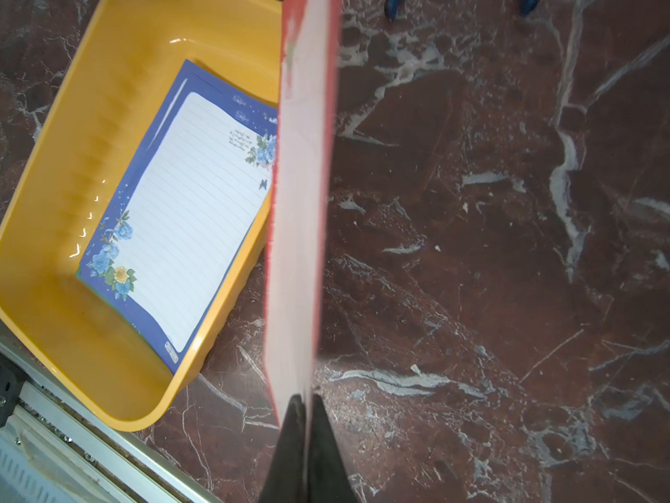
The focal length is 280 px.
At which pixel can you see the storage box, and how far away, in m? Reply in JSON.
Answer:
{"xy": [50, 175], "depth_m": 0.260}

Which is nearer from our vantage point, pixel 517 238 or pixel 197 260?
pixel 517 238

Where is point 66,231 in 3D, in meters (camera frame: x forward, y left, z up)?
(0.294, 0.314, 0.022)

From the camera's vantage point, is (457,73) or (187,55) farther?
(187,55)

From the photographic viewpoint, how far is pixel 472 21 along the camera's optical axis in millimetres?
268

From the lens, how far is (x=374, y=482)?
0.26m

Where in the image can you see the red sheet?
(299, 217)

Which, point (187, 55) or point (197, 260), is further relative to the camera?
point (187, 55)

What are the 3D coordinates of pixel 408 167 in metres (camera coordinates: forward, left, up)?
(0.268, -0.065, 0.072)

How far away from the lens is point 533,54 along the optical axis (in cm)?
26.0

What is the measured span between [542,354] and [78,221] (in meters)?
0.48

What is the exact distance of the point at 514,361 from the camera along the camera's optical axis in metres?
0.25

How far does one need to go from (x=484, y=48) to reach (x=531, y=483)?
1.109 feet

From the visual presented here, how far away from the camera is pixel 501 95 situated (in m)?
0.26

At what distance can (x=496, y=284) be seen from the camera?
253 millimetres

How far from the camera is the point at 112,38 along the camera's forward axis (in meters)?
0.26

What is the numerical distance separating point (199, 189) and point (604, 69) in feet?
1.20

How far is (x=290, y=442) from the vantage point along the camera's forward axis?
72 mm

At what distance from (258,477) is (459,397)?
20.2cm
